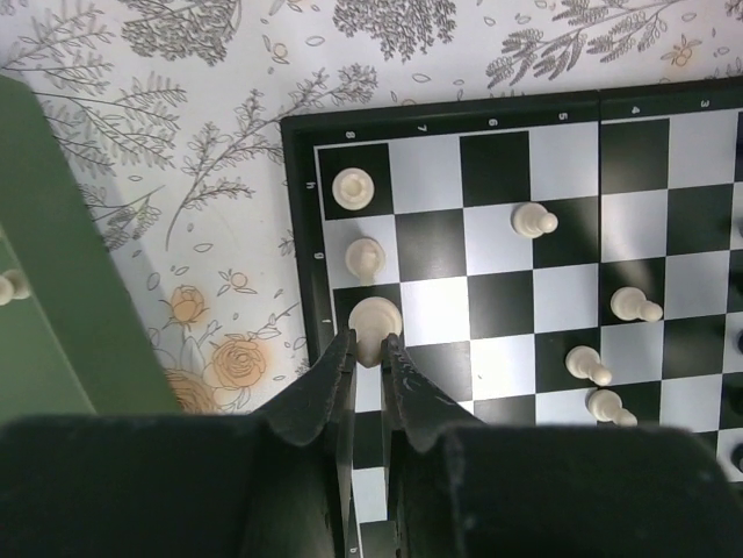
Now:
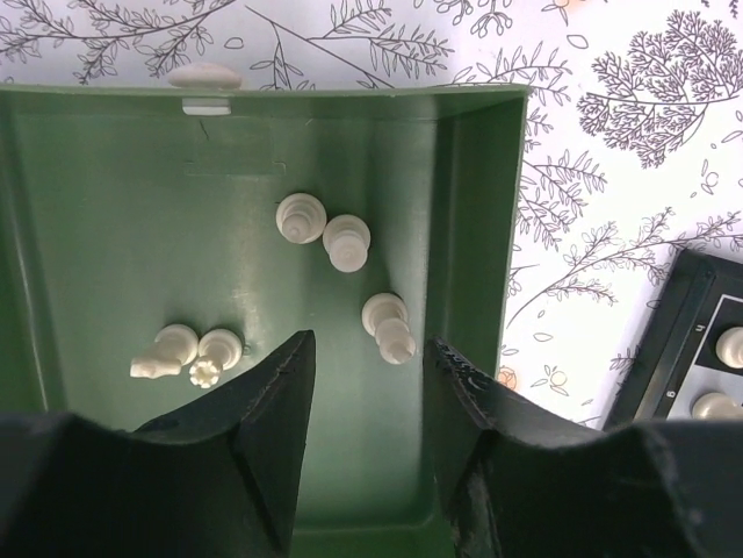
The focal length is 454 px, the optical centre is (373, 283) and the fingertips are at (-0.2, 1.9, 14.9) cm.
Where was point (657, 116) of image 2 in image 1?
[198, 17]
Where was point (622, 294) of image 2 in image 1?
[255, 183]
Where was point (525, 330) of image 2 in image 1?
[184, 247]
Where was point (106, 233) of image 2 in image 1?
out of view
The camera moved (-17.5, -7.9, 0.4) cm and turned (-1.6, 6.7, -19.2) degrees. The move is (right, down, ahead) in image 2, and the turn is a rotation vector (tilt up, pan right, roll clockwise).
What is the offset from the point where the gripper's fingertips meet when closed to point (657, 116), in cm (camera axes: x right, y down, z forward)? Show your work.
In image 1: (198, 17)
Lens distortion: small
Without the rotation = (198, 17) rotated by (1.6, -6.7, 19.2) degrees = (239, -67)
Parallax in x = 239 - 657 = -418 px
Pixels from centre = 239 - 373 = -134 px
Depth = (focal length * move right - pixels from centre * move ahead) / parallax = (454 * (-17.5) - (-134) * 0.4) / (-418) = (-7945 - (-53.6)) / (-418) = -7891.4 / (-418) = 18.9 cm
Right of the camera ~ 12.0 cm
Down from the camera ~ -7.0 cm
Offset = (right, down, depth) - fingertips = (12.0, -7.0, 18.9) - (-0.2, 1.9, 14.9) = (12.2, -8.9, 4.0) cm
Would the fingertips close on that exact spot? no
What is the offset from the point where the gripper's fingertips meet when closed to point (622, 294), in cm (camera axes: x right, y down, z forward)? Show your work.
In image 1: (255, 183)
Lens distortion: small
Without the rotation = (255, 183) rotated by (1.6, -6.7, 19.2) degrees = (240, 122)
Parallax in x = 240 - 622 = -382 px
Pixels from centre = 240 - 373 = -133 px
Depth = (focal length * move right - pixels from centre * move ahead) / parallax = (454 * (-17.5) - (-133) * 0.4) / (-382) = (-7945 - (-53.2)) / (-382) = -7891.8 / (-382) = 20.7 cm
Right of the camera = (x - centre x) * depth / focal length = (622 - 373) * 20.7 / 454 = 11.4 cm
Down from the camera = (y - centre y) * depth / focal length = (294 - 283) * 20.7 / 454 = 0.5 cm
Offset = (right, down, depth) - fingertips = (11.4, 0.5, 20.7) - (-0.2, 1.9, 14.9) = (11.6, -1.4, 5.8) cm
Would the fingertips close on that exact spot? no
